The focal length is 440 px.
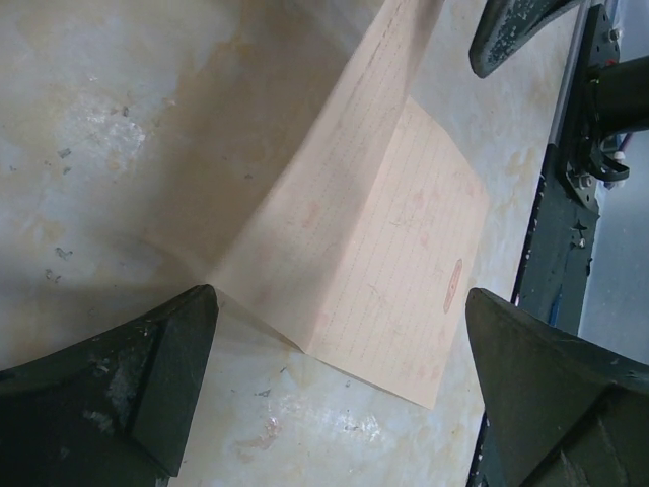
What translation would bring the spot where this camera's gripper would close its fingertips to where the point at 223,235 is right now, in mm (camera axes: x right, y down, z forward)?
(-41, -22, 11)

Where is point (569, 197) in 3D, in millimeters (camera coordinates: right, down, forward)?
(214, -40, 375)

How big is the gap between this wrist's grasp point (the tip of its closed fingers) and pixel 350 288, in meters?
0.054

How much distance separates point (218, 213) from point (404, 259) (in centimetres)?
10.8

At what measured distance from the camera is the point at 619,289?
47.0 centimetres

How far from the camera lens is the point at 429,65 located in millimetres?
243

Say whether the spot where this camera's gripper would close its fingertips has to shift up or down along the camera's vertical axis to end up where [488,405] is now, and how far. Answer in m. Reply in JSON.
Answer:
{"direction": "down", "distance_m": 0.028}

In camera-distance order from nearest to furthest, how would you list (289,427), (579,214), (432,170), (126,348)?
(126,348) < (289,427) < (432,170) < (579,214)

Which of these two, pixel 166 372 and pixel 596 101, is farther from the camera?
pixel 596 101

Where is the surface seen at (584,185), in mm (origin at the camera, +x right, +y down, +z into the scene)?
(225, -51, 372)

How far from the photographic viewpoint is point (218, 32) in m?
0.158

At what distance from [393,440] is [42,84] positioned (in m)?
0.212

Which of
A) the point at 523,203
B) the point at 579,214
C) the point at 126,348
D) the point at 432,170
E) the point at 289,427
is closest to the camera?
the point at 126,348

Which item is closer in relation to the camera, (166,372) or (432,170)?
(166,372)

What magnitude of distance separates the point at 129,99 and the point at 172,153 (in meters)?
0.020

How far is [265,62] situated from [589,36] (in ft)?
1.232

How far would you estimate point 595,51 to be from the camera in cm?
40.2

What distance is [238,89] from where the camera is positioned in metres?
0.163

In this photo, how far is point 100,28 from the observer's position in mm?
132

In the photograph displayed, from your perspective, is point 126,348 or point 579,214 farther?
point 579,214

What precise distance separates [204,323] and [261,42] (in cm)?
10.8

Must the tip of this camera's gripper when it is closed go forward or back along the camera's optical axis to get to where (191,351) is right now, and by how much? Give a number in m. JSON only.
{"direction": "back", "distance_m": 0.021}

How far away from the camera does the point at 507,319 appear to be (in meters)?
0.111

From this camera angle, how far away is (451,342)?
0.850ft

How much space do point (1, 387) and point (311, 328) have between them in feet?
0.425

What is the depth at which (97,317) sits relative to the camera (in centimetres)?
13.2

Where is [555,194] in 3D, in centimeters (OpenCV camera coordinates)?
(19.2, -4.1, 35.9)
